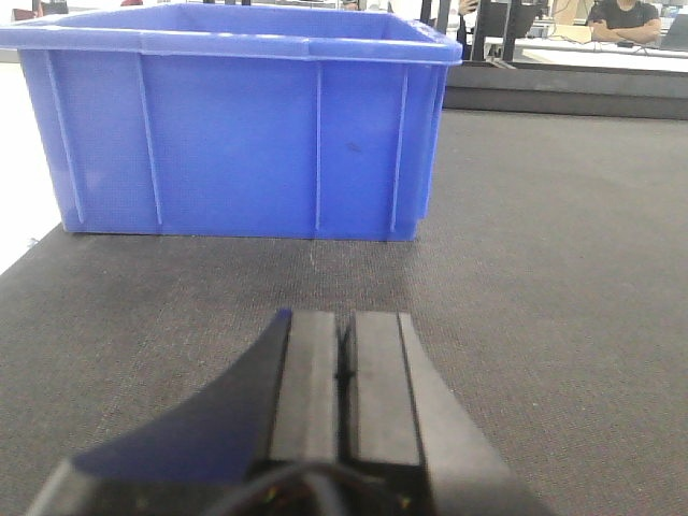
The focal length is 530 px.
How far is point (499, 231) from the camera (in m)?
0.51
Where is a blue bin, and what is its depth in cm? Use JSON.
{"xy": [195, 118], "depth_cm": 41.3}
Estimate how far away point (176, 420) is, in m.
0.07
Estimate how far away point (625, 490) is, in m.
0.25
